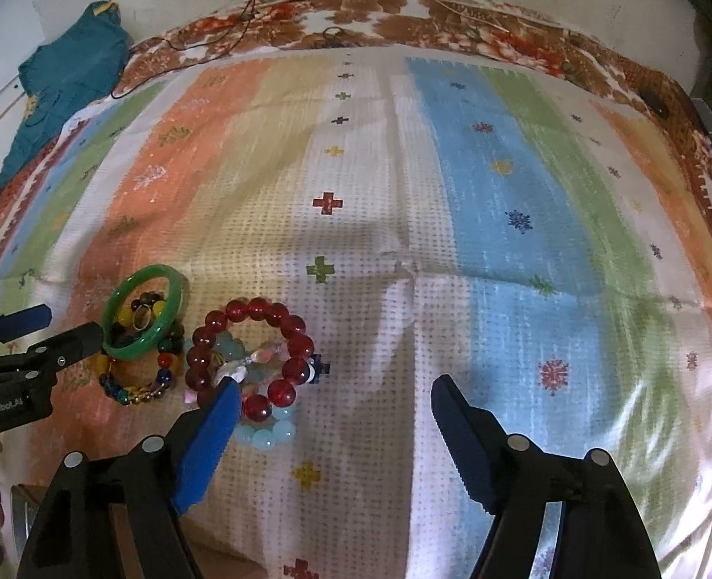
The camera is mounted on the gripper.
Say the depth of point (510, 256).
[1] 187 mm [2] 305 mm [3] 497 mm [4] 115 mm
1
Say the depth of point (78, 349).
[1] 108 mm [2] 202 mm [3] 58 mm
1
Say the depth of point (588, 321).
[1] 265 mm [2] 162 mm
2
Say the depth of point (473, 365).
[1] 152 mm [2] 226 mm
1
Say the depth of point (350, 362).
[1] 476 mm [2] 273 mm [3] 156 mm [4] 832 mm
3
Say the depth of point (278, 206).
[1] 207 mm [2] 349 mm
1
